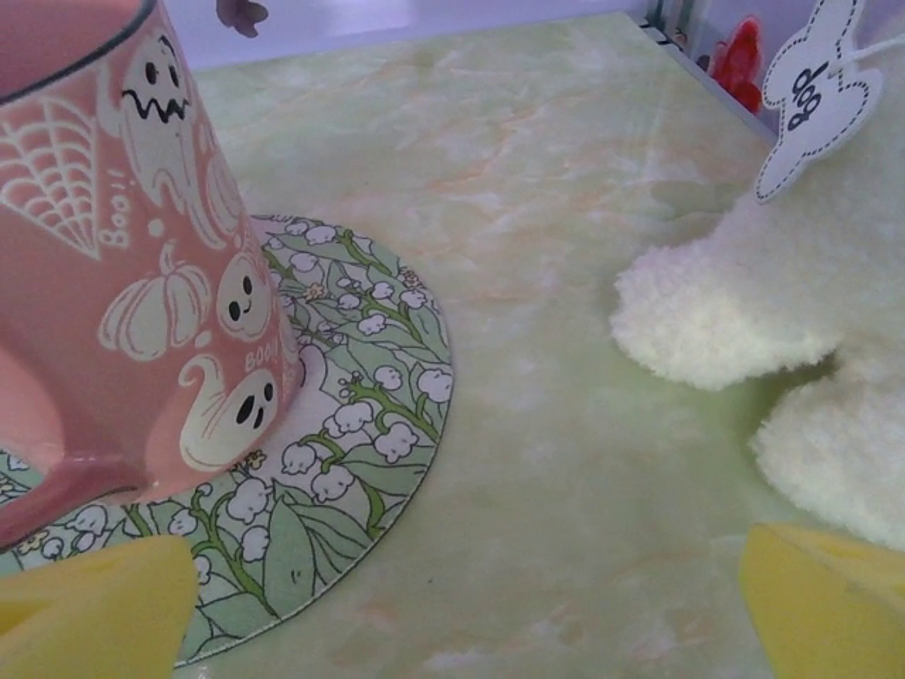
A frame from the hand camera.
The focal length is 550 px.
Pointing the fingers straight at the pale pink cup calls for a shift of 7 cm to the left and 2 cm up.
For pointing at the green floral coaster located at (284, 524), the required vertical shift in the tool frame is down.
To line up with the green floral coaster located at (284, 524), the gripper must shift left.
